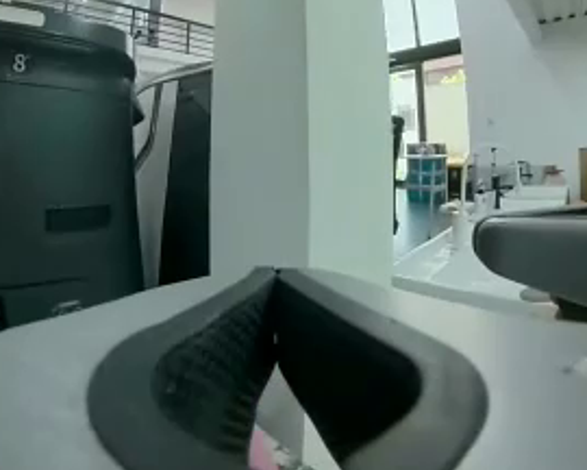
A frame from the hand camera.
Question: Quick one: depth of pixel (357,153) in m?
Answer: 0.45

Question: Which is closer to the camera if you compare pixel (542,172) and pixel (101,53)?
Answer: pixel (101,53)

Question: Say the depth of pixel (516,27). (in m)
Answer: 3.82

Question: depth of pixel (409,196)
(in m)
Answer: 4.72

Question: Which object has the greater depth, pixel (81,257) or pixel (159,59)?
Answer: pixel (159,59)

